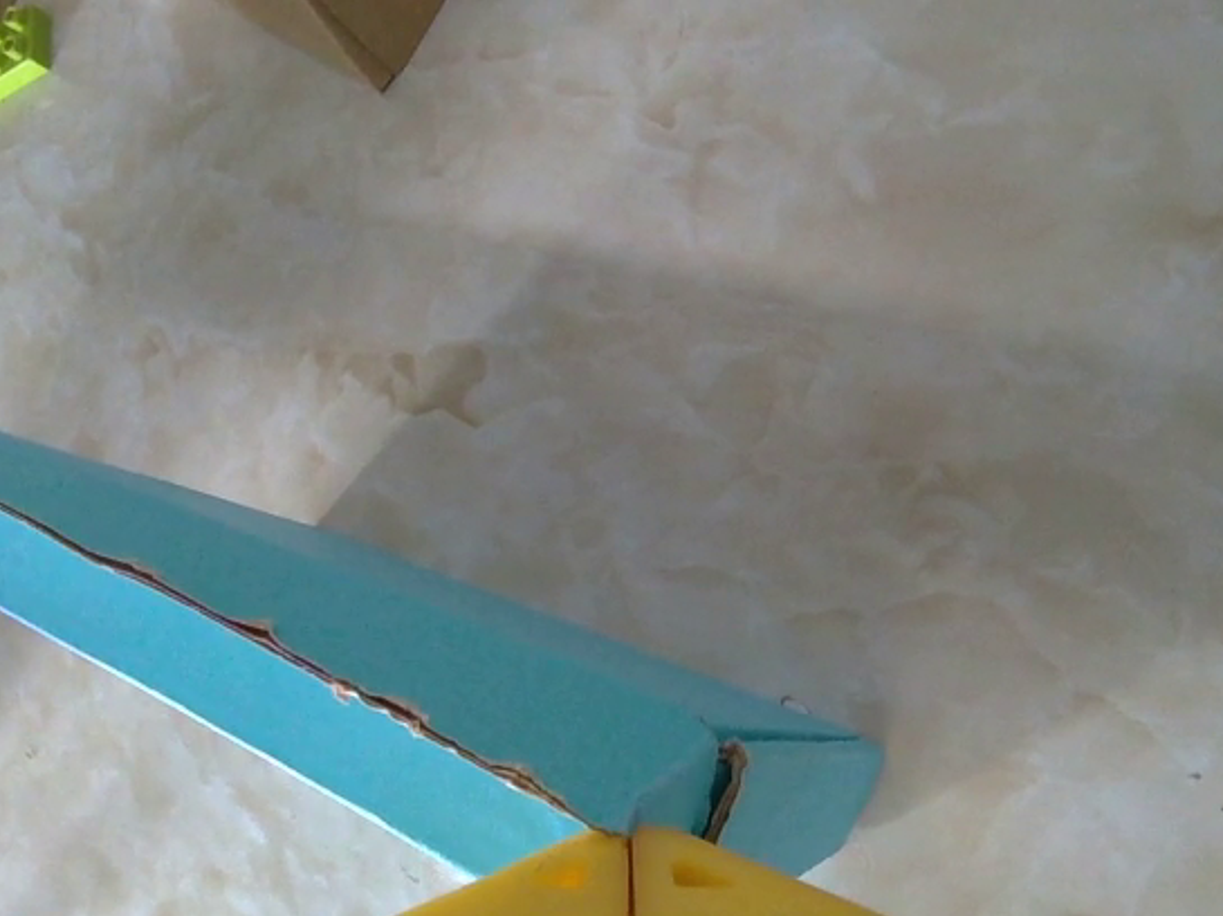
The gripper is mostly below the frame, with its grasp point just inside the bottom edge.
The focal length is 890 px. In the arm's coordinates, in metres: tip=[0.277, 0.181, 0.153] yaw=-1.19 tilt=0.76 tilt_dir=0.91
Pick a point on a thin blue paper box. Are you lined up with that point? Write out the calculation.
Thin blue paper box: pixel (463, 715)
Spot straight below the gripper: (849, 786)
Offset right in the image ≈ -0.023 m
Offset up in the image ≈ 0.017 m
Image right, in the arm's axes = (cos(yaw), sin(yaw)) = (cos(-1.19), sin(-1.19)) = (0.372, -0.928)
Image up, in the arm's axes = (-sin(yaw), cos(yaw)) = (0.928, 0.372)
Move = offset right × image right + offset up × image up = -0.023 × (0.372, -0.928) + 0.017 × (0.928, 0.372) = (0.007, 0.028) m
New position = tip + move = (0.277, 0.181) + (0.007, 0.028) = (0.284, 0.209) m
Distance to move = √(0.007² + 0.028²) = 0.029 m
Lined up (within 0.02 m)? 0.029 ≥ 0.02, so no
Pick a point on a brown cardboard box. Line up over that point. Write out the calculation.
Brown cardboard box: pixel (362, 34)
Spot straight below the gripper: (849, 786)
Offset right in the image ≈ -0.151 m
Offset up in the image ≈ 0.246 m
Image right, in the arm's axes = (cos(yaw), sin(yaw)) = (cos(-1.19), sin(-1.19)) = (0.372, -0.928)
Image up, in the arm's axes = (-sin(yaw), cos(yaw)) = (0.928, 0.372)
Move = offset right × image right + offset up × image up = -0.151 × (0.372, -0.928) + 0.246 × (0.928, 0.372) = (0.172, 0.232) m
New position = tip + move = (0.277, 0.181) + (0.172, 0.232) = (0.449, 0.413) m
Distance to move = √(0.172² + 0.232²) = 0.289 m
Lined up to begin with (within 0.02 m)? 0.289 ≥ 0.02, so no
